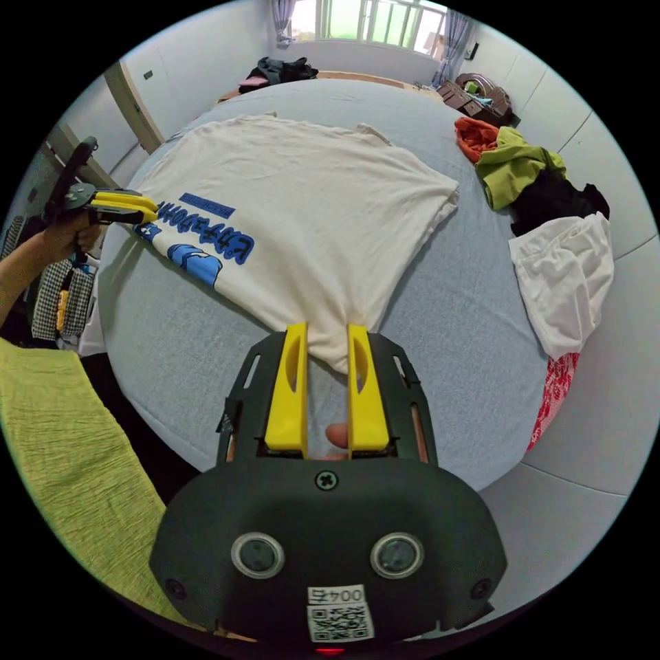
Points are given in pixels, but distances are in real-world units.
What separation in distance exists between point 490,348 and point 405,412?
20.4cm

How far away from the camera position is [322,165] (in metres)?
0.207

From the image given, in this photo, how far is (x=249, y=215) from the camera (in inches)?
7.51

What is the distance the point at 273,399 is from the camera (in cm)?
7.4

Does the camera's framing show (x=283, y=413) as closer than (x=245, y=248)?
Yes

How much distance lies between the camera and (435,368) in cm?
18.1

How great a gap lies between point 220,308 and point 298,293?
0.281 ft

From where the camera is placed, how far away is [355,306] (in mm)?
173

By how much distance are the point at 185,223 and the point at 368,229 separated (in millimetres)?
241

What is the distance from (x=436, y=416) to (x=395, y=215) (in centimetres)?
23.1

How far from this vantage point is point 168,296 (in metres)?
0.180

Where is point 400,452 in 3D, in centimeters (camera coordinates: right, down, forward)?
(2.3, 4.0, 5.6)

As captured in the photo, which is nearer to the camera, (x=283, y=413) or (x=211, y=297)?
(x=283, y=413)

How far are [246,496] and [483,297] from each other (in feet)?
0.929

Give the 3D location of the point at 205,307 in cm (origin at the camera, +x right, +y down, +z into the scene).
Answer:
(-13.6, -3.0, 18.0)

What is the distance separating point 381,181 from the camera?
203 millimetres

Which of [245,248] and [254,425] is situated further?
[245,248]

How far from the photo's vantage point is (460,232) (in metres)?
0.208

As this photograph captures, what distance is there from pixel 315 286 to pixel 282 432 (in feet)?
0.457

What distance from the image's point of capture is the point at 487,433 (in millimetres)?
173

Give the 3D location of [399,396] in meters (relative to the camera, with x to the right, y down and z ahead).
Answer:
(0.028, 0.025, 0.075)
